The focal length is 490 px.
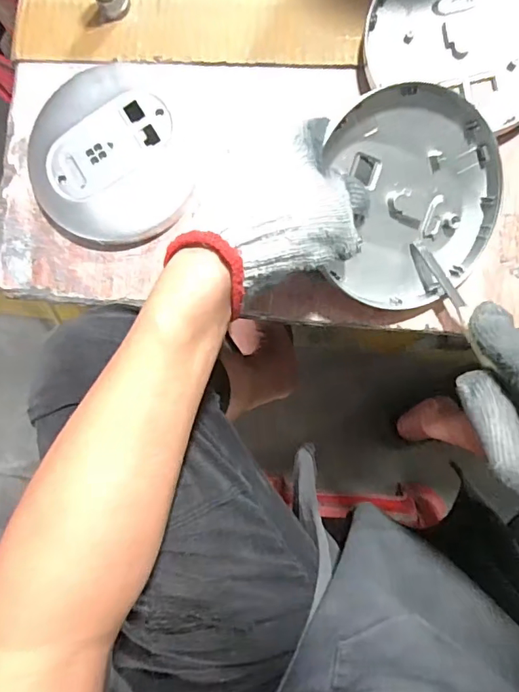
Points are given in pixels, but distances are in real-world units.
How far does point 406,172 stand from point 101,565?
29.8 centimetres

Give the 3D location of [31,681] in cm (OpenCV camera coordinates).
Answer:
(-10.2, 15.1, 22.1)

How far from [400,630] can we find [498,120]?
37.5 centimetres

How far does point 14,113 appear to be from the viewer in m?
0.392

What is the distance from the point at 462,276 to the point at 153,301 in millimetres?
218

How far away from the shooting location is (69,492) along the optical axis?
0.249 m

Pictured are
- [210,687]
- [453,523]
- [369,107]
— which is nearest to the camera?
[369,107]

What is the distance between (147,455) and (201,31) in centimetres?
32.5

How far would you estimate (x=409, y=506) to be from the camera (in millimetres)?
850

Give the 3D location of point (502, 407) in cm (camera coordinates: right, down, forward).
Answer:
(14.9, 3.8, 30.1)

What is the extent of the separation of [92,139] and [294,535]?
349mm

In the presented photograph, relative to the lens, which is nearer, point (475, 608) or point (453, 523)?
point (475, 608)

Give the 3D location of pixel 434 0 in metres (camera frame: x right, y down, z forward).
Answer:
(0.126, -0.249, 0.354)

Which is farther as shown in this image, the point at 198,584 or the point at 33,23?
the point at 33,23

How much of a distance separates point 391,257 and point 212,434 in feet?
0.571

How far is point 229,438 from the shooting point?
35.8cm

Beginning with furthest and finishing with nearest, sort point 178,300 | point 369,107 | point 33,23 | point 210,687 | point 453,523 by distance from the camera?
point 453,523
point 33,23
point 210,687
point 369,107
point 178,300

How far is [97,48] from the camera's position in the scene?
39.0 cm

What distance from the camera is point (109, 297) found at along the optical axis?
1.246 ft

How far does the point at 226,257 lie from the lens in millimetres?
249

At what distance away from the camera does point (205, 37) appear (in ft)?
1.246

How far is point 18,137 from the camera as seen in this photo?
39.2 centimetres
